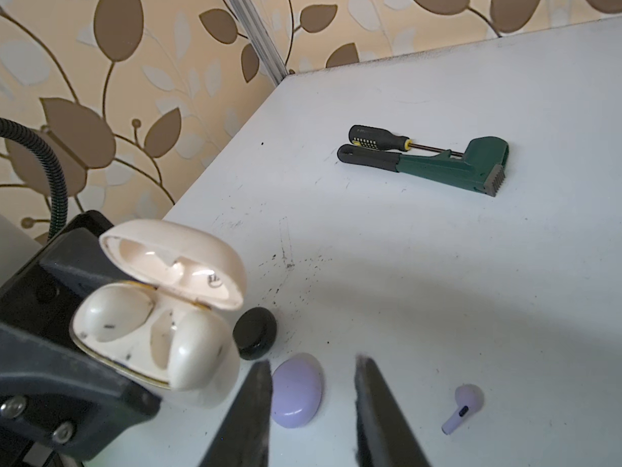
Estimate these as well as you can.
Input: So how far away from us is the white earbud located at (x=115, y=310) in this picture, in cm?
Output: The camera is separated from the white earbud located at (x=115, y=310) by 10.4 cm.
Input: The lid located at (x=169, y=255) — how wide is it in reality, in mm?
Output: The span of the lid located at (x=169, y=255) from edge to edge is 23 mm.
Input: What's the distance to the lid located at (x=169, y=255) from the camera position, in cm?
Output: From the lens, the lid located at (x=169, y=255) is about 10.8 cm away.
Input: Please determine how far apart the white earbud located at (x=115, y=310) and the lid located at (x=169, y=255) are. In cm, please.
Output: Between the white earbud located at (x=115, y=310) and the lid located at (x=169, y=255), the distance is 2.2 cm.
